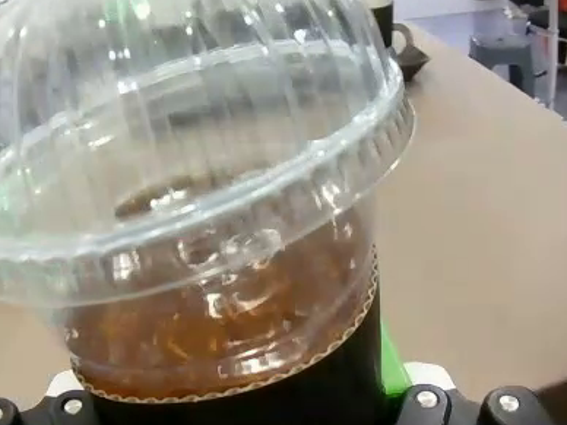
- Between the point at (110,358) and the point at (425,370), which is further from where the shot was taken? Answer in a sentence.
- Between the point at (110,358) and the point at (425,370), the one that lies farther from the camera is the point at (425,370).
- Estimate the distance from the camera to the point at (76,184). [mm] Answer in a sentence.
- The z-distance from the camera to the point at (76,184) is 75 millimetres.
- How far is the point at (421,205) from me, looking through this camera, in mm? Answer in a sentence.
- The camera is separated from the point at (421,205) by 428 millimetres.
